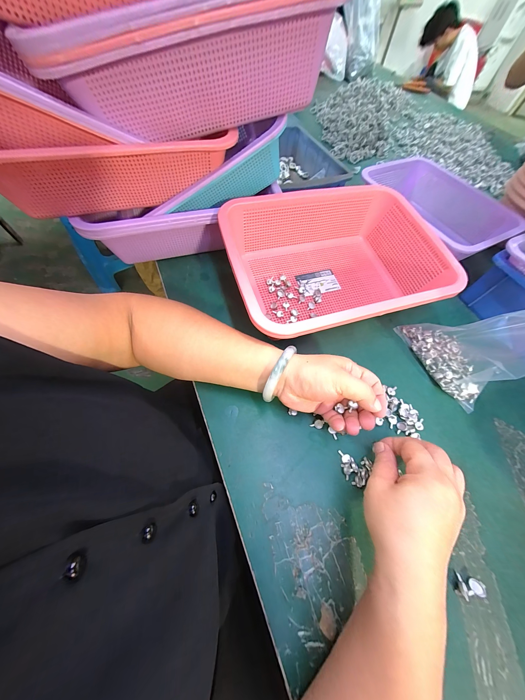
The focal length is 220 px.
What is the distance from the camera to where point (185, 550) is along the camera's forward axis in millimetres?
176

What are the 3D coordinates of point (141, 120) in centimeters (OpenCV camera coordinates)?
(-12.6, -23.8, 23.1)

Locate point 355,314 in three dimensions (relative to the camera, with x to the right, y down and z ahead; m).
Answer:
(0.107, -0.041, 0.255)

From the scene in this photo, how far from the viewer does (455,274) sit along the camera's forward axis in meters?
0.303

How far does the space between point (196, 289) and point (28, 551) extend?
321 millimetres

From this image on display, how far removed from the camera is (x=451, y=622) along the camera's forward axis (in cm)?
20.0

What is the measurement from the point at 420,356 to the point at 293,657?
35.1cm

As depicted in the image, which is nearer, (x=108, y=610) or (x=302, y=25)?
(x=108, y=610)

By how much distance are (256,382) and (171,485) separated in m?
0.120

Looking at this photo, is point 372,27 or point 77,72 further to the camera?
point 372,27

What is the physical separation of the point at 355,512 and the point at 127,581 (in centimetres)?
21.0

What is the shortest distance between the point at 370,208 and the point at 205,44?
0.302m

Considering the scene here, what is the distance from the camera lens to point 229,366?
24.1cm

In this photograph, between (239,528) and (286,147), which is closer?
(239,528)

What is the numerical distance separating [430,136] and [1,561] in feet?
3.790

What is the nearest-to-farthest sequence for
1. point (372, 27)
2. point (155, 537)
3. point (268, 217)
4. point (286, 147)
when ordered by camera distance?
1. point (155, 537)
2. point (268, 217)
3. point (286, 147)
4. point (372, 27)

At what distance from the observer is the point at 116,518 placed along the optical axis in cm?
14.6

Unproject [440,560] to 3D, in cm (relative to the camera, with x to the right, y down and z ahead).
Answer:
(12.9, 15.2, 16.0)

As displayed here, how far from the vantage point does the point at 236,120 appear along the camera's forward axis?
10.27 inches

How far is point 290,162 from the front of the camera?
55.5 centimetres

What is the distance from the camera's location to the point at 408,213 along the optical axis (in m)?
0.343

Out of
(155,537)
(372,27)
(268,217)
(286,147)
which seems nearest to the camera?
(155,537)

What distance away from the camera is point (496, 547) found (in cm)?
22.9
